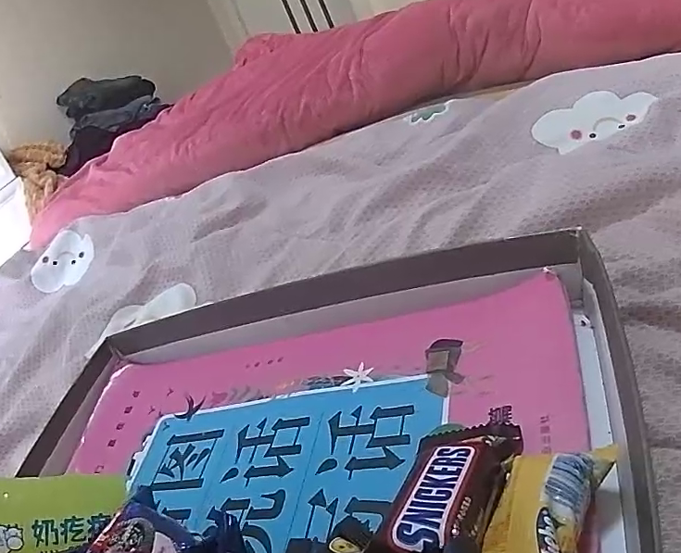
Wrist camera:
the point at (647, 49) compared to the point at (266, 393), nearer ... the point at (266, 393)
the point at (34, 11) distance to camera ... 81 in
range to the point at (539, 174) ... 13 in
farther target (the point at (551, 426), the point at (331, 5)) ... the point at (331, 5)
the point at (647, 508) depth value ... 5 in
